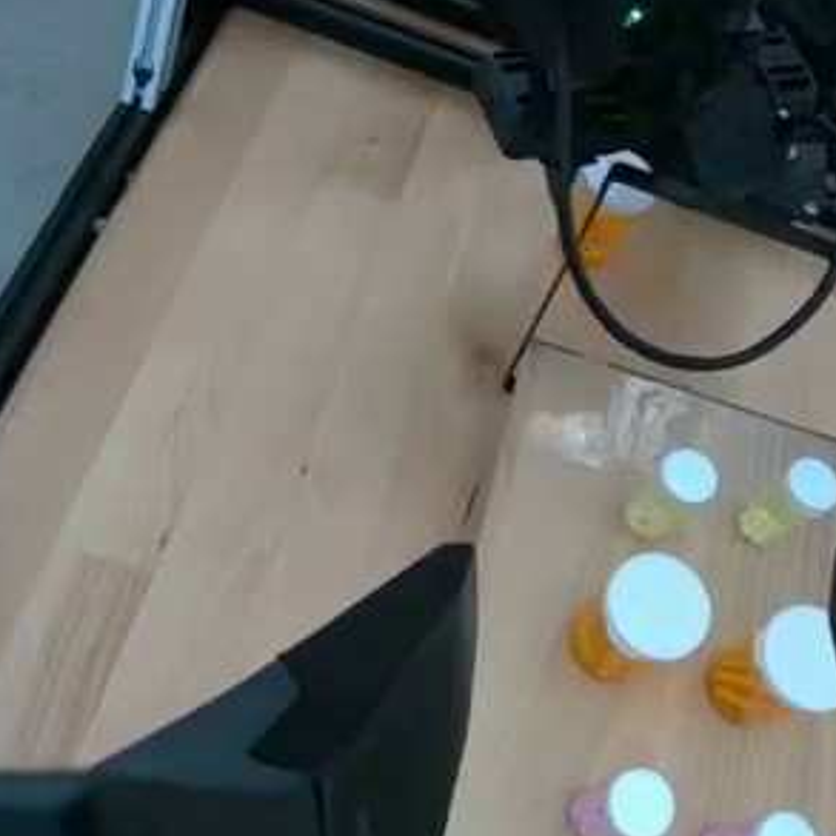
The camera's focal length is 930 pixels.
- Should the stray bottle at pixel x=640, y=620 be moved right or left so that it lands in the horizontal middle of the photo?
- left
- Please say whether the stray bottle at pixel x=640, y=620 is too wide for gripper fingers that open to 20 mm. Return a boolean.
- true
